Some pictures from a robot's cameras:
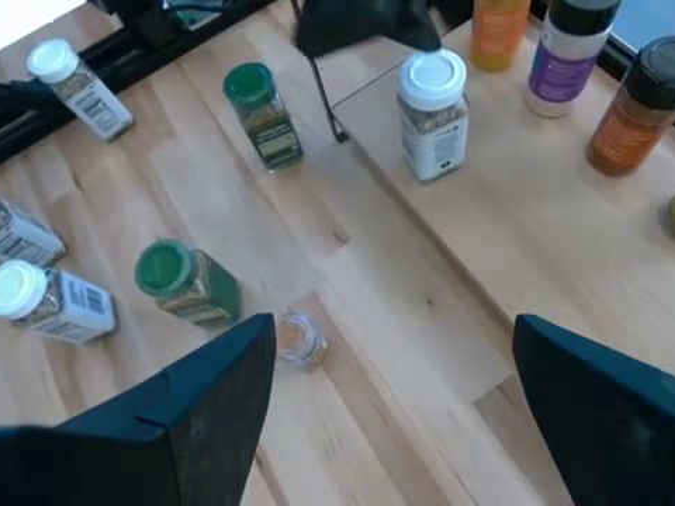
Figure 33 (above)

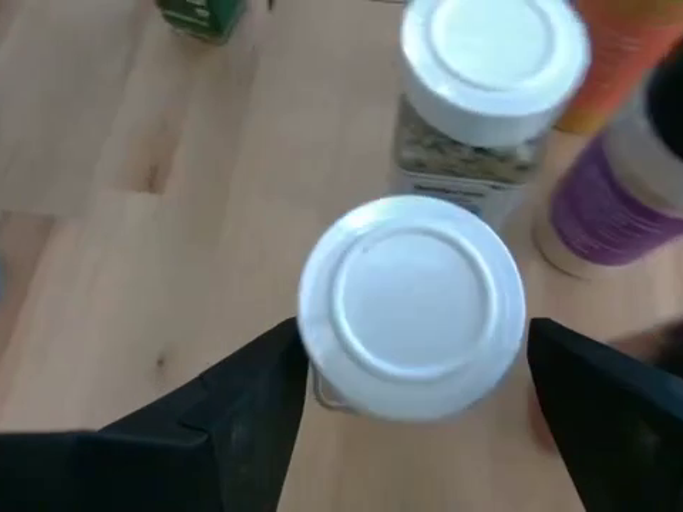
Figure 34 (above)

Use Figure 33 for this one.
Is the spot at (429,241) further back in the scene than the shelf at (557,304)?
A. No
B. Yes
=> B.
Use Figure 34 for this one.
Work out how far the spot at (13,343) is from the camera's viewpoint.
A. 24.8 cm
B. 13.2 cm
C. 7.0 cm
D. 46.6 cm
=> A.
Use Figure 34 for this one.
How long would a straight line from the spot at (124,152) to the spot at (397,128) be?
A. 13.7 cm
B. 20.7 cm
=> B.
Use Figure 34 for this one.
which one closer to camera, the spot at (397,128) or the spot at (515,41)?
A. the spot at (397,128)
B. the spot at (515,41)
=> B.
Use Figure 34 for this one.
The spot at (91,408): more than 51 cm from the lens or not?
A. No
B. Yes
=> A.
